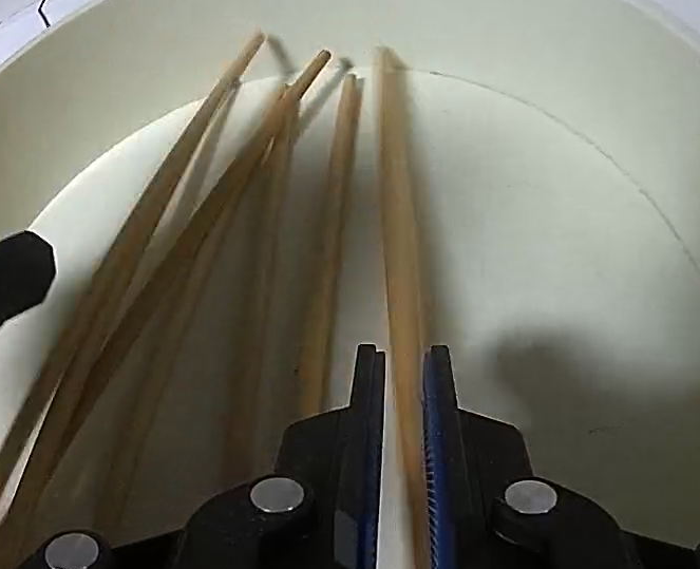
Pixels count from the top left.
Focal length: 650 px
Would you say pixel 172,380 or pixel 696,524 is farther from the camera?
=> pixel 172,380
Camera-wise, pixel 138,98 or pixel 448,235, which is closer?
=> pixel 448,235
quick check: pixel 472,430 or pixel 464,311 closer to cam?
=> pixel 472,430
How far from the camera would you say pixel 145,333 is?
=> roughly 0.201 meters
Pixel 172,380 from pixel 472,430, distance?
=> roughly 0.118 meters
Pixel 145,333 and pixel 464,311: distance?
=> roughly 0.100 meters
